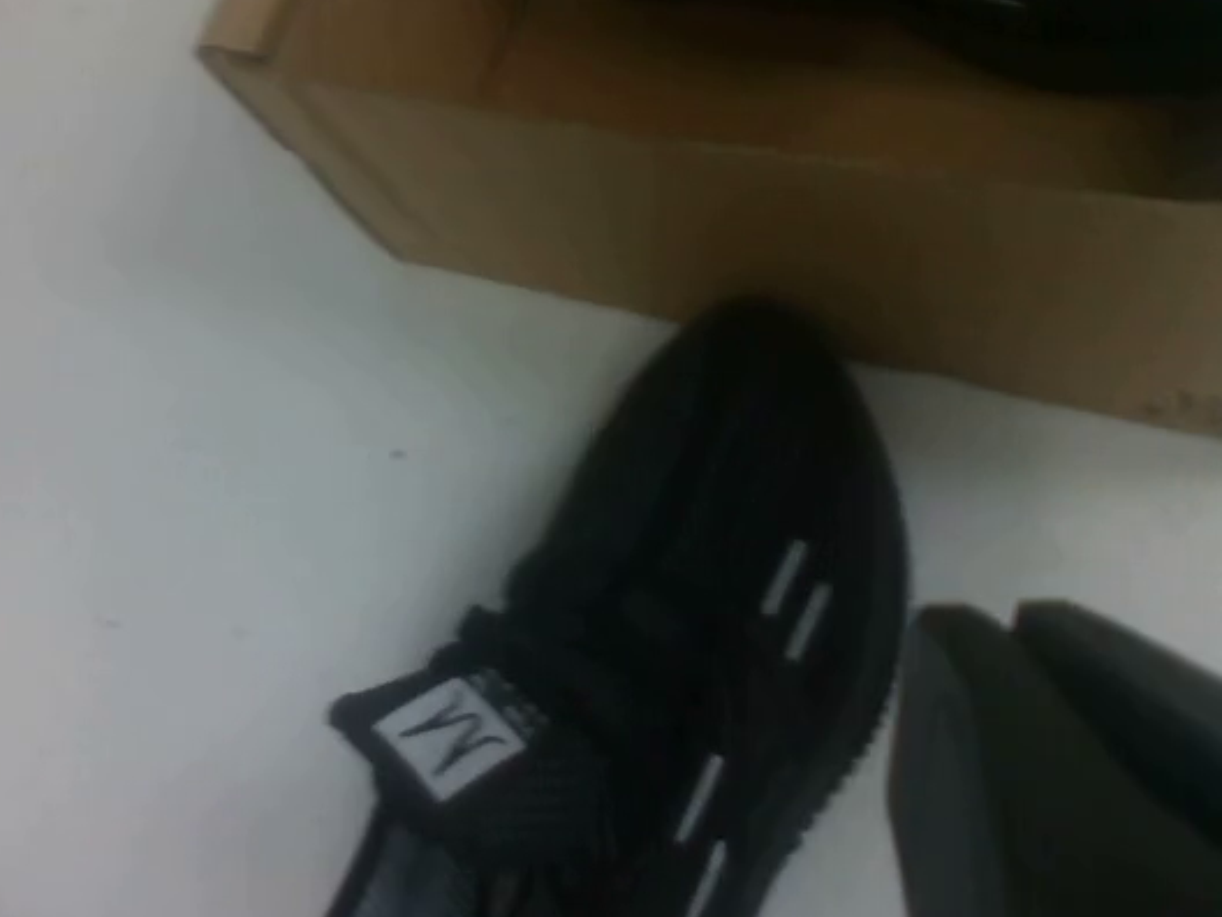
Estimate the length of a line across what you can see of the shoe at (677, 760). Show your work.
True size ≈ 10.3 cm
Edge pixels: (505, 601), (784, 859)
Size in pixels = √((784 - 505)² + (859 - 601)²) = 380 px
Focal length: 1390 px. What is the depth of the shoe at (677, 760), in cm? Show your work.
Depth = focal length · true size / size in pixels = 1390 · 10.3 / 380 = 37.7 cm
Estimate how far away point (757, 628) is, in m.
0.380
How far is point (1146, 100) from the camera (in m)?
0.425
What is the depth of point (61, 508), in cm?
55.9
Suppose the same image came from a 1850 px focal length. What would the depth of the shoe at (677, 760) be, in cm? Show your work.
Depth = focal length · true size / size in pixels = 1850 · 10.3 / 380 = 50.1 cm
